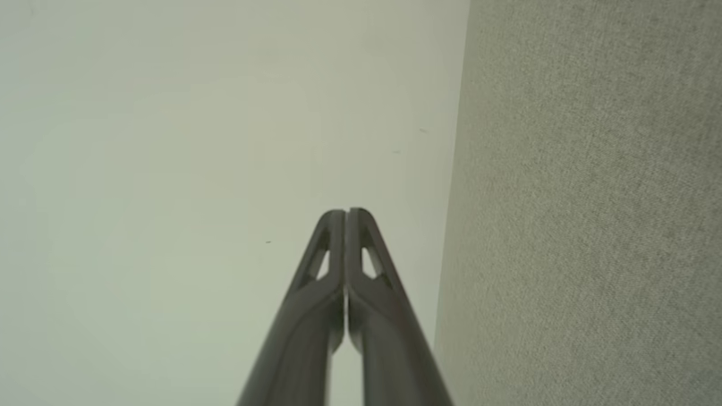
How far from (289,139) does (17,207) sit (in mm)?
368

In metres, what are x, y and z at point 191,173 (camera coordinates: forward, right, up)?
(0.573, -0.222, 0.040)

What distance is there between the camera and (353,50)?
541 millimetres

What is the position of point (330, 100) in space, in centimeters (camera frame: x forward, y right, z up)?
(55.3, -3.9, 12.9)

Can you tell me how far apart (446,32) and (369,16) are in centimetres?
10.5

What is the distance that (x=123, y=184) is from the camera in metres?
0.569

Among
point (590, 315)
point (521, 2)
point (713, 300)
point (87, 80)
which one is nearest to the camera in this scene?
point (713, 300)

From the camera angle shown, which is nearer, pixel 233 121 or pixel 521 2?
pixel 521 2

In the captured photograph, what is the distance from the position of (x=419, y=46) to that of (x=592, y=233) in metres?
0.407

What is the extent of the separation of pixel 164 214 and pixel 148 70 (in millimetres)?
187

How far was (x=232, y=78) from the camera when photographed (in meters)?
0.536

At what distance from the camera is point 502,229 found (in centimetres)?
33.4

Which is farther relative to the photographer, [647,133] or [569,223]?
[569,223]

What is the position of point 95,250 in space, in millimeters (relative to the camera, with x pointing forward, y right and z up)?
(595, -366, -66)

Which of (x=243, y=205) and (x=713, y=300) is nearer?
(x=713, y=300)

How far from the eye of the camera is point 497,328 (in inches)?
13.46

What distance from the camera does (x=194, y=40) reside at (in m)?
0.517

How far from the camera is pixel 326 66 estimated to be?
53.9 centimetres

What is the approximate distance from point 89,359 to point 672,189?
30.03 inches

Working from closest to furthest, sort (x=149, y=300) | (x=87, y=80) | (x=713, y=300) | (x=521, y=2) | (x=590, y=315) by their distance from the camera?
1. (x=713, y=300)
2. (x=590, y=315)
3. (x=521, y=2)
4. (x=87, y=80)
5. (x=149, y=300)

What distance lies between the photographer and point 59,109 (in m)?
0.529

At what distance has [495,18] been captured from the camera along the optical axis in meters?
0.356
